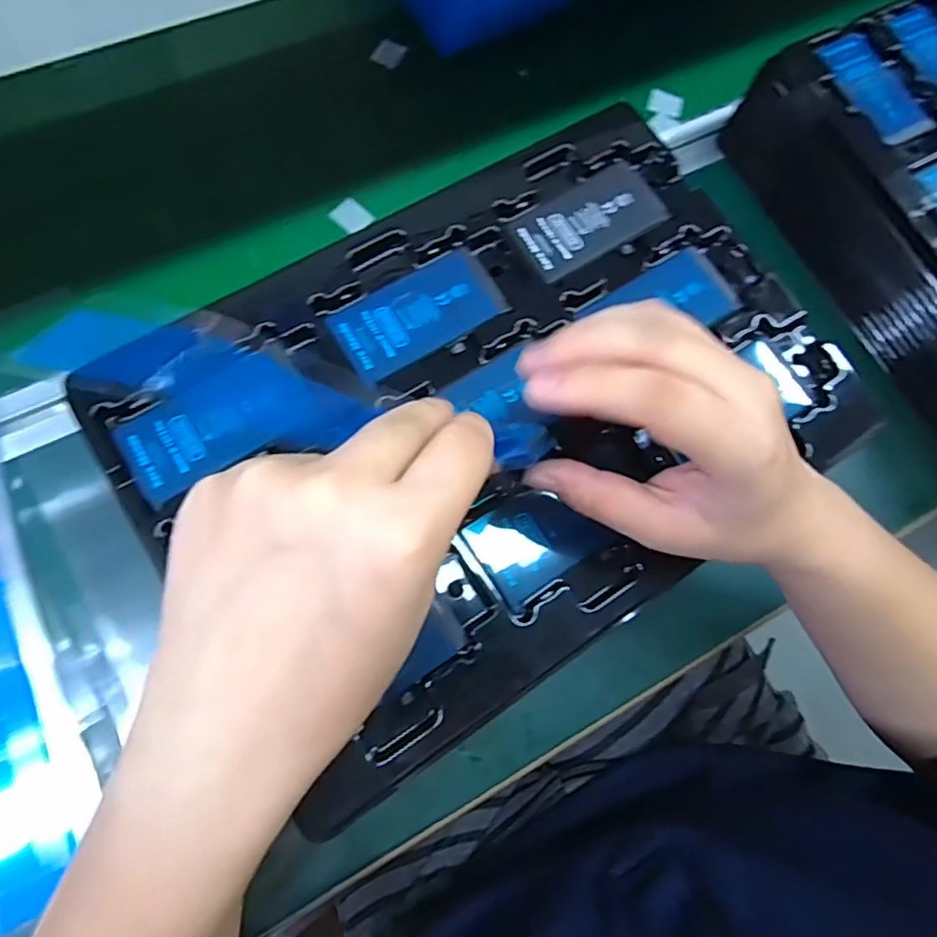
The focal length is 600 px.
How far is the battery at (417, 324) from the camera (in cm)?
30.3
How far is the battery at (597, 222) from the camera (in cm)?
32.5
